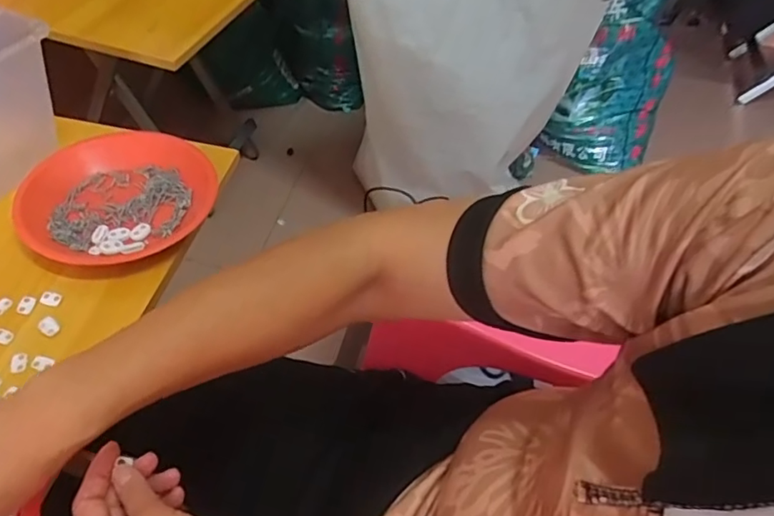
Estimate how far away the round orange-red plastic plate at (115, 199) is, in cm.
58.5
